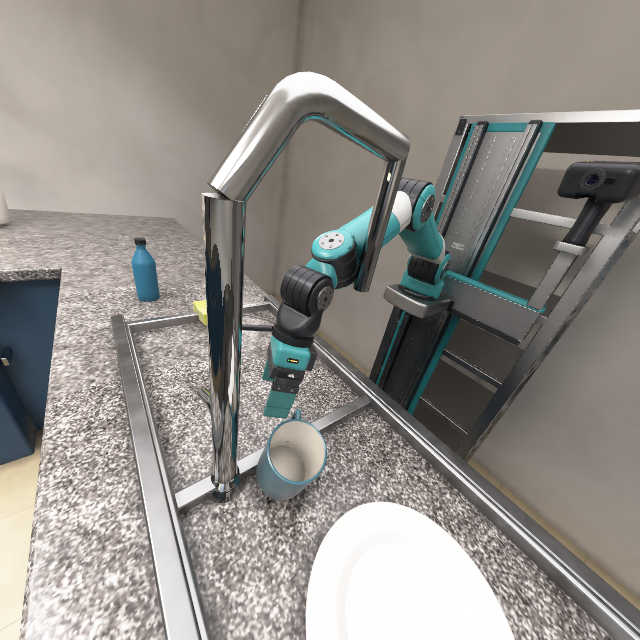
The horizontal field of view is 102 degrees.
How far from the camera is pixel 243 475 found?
46.7cm

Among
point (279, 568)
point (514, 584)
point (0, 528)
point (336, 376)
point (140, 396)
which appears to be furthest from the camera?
point (0, 528)

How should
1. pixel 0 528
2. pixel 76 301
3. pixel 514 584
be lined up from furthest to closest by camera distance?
pixel 0 528 > pixel 76 301 > pixel 514 584

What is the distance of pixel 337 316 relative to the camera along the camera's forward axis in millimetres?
2481

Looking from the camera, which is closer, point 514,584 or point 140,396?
point 514,584

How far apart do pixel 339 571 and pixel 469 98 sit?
1961mm

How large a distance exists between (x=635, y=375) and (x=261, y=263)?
2.956 meters

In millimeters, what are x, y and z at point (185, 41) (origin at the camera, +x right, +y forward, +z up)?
(-956, 1835, 1979)

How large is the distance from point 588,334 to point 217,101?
9.527 feet

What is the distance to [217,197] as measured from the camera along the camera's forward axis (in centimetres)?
23.1

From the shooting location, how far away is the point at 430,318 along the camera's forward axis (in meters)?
1.036

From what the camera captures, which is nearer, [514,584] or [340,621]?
[340,621]

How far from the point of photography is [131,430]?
481mm

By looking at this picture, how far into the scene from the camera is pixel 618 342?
1.093 meters

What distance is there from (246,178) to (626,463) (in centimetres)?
184.5

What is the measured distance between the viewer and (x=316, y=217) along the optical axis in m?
2.466

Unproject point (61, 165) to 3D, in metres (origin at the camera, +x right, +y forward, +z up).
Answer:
(-1.764, 1.763, 1.055)

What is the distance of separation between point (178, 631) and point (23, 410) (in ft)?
5.215

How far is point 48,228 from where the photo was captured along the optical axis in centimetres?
142.1

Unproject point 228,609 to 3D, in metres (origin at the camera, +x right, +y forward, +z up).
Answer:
(-0.118, 0.333, -0.374)

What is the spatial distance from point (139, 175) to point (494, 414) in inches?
108.11

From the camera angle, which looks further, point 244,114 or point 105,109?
point 244,114

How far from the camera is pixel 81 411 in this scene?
0.533m
